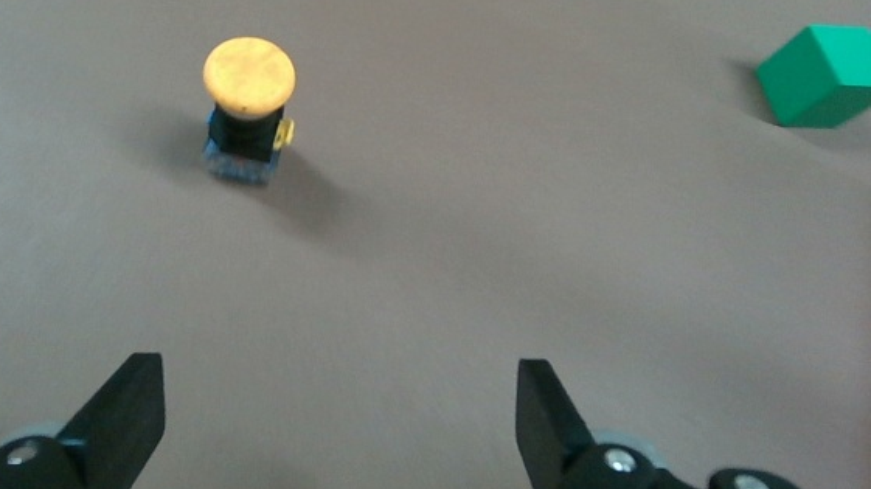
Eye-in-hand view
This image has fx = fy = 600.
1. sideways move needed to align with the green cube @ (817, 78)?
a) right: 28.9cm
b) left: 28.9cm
a
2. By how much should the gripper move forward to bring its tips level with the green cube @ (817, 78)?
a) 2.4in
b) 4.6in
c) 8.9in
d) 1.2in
c
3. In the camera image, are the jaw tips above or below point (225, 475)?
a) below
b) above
b
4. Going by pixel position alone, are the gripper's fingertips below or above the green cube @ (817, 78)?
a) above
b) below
b
